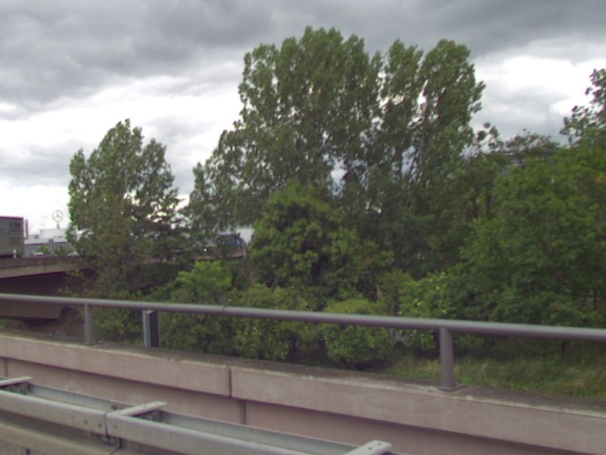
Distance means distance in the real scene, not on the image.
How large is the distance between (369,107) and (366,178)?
13.1 m

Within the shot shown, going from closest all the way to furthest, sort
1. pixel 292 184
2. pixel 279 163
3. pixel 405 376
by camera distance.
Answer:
pixel 405 376, pixel 292 184, pixel 279 163

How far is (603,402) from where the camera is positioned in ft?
138

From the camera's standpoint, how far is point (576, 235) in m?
41.2

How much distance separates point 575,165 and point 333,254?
48.1 ft

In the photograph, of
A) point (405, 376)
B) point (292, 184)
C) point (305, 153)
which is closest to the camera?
point (405, 376)

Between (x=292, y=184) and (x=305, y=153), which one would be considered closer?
(x=292, y=184)

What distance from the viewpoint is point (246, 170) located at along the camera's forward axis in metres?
57.5

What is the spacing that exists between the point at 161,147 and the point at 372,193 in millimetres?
19457

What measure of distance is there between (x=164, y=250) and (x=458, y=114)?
25135 mm

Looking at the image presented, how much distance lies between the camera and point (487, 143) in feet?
204

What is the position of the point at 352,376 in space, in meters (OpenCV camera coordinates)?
(2.74, 8.50, 46.21)

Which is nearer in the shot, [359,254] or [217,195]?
[359,254]

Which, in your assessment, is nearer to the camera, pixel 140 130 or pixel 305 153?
pixel 305 153

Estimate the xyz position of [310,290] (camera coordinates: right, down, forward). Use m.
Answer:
(0.33, 3.87, 49.44)

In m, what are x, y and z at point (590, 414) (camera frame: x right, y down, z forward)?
(13.99, 9.03, 40.67)

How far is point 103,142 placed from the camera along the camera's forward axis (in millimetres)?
65161

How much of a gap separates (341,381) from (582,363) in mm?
14442

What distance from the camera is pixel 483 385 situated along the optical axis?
143 ft

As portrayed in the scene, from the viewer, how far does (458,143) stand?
190 feet

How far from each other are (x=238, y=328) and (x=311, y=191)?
1130cm

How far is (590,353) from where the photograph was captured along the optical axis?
5038 cm

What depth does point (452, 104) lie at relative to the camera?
58.4 m
